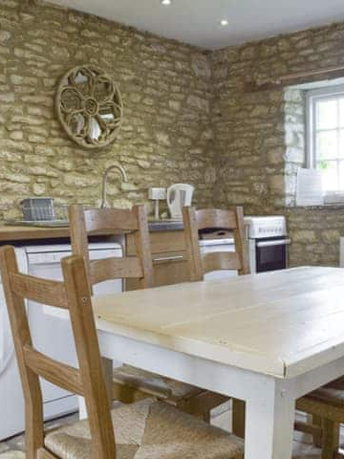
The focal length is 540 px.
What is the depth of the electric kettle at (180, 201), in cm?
444.9
